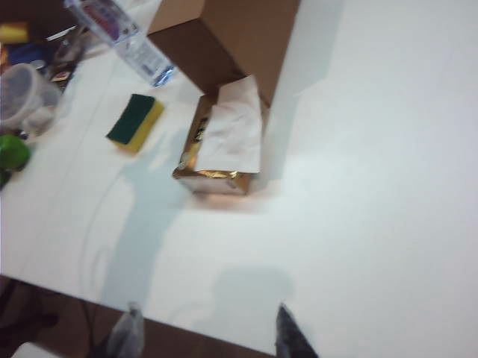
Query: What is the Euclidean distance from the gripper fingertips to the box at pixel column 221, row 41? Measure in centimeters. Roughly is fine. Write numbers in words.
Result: Thirty-seven centimetres.
